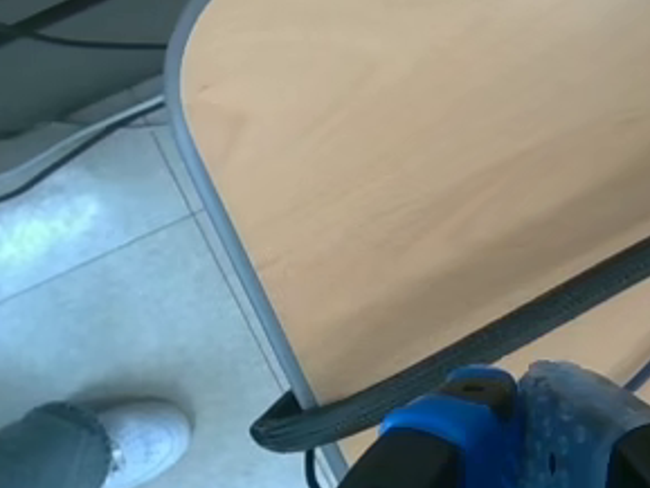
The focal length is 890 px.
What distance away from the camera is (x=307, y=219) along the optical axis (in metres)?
0.379

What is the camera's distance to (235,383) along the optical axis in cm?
115.5

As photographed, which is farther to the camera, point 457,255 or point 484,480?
point 457,255

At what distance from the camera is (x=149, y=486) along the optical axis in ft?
3.872

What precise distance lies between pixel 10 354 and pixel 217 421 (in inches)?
10.70

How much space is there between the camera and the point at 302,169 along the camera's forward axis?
0.376 metres

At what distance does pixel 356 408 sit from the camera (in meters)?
0.369

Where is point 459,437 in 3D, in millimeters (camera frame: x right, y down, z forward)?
(16, 23, 104)

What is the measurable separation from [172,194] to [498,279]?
31.66 inches

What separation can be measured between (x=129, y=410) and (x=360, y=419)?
80.7 centimetres

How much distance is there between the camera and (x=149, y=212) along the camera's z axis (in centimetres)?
113.6

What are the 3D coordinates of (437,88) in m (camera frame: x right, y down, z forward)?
(0.046, -0.062, 0.367)

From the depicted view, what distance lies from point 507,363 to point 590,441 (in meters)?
0.283

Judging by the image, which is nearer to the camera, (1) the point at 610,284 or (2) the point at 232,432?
(1) the point at 610,284

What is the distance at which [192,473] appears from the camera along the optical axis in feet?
3.850

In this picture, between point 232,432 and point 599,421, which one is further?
point 232,432

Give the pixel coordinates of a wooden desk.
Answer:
(475,106)

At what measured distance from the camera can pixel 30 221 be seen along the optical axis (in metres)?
1.146
